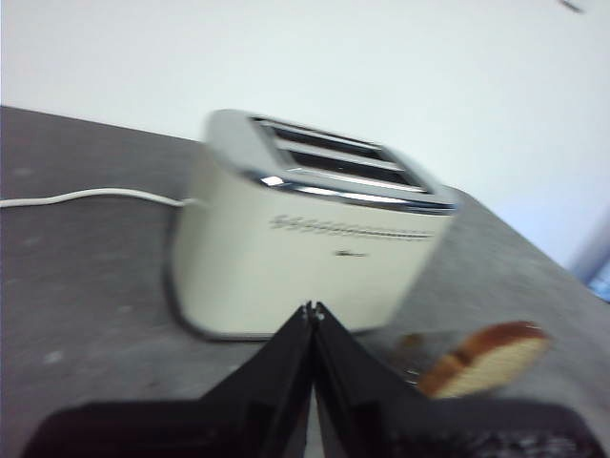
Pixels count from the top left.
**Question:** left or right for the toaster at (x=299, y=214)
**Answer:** left

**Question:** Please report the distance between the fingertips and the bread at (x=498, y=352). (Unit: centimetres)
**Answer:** roughly 26.6 cm

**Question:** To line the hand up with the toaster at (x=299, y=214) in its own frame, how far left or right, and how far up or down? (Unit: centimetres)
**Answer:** 1.1 cm to the left and 3.5 cm down

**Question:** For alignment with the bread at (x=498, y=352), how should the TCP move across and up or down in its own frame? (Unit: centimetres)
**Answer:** 14.3 cm to the right and 13.6 cm down

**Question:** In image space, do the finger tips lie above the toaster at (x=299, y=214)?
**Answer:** no

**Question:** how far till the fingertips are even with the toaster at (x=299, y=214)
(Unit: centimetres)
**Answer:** roughly 21.1 cm

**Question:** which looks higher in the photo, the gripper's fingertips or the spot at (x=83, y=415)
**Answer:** the gripper's fingertips

